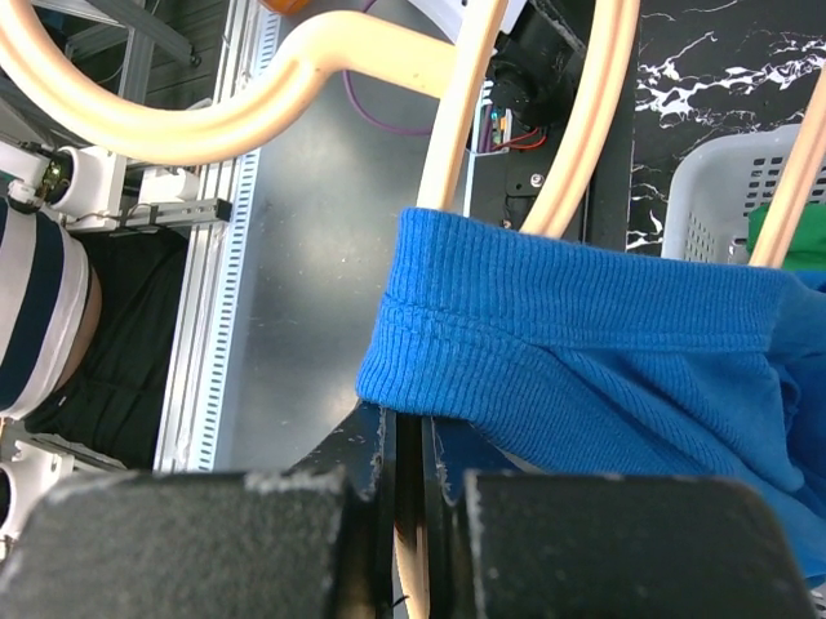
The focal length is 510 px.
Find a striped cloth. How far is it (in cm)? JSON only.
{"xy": [44, 265], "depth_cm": 78.5}
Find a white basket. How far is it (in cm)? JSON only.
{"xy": [727, 177], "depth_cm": 36.8}
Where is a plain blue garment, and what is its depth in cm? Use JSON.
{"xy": [591, 360], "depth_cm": 11.5}
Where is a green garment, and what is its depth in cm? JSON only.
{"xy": [807, 252], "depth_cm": 35.3}
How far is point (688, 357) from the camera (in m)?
0.12
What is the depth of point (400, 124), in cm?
62.0
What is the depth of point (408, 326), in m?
0.10
